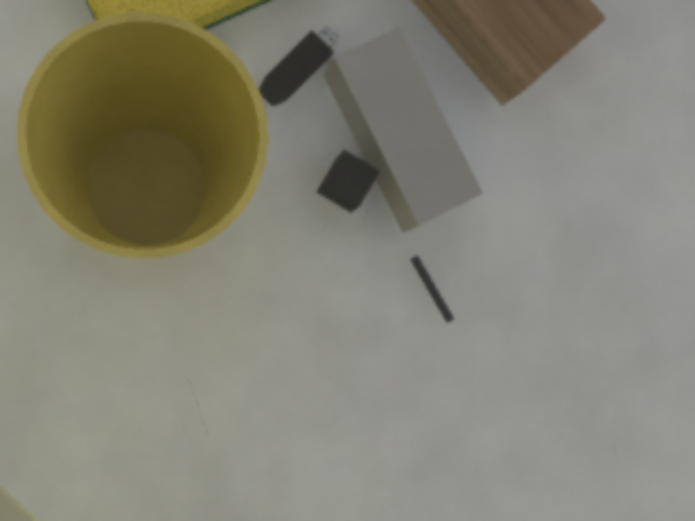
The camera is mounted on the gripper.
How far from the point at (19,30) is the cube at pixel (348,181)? about 158 millimetres
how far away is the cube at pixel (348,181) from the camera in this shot about 398 millimetres
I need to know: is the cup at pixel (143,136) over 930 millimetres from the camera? no
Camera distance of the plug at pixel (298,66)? about 411 millimetres
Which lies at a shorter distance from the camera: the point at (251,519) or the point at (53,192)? the point at (53,192)
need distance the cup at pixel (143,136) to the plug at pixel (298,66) about 76 millimetres
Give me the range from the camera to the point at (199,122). about 367 millimetres
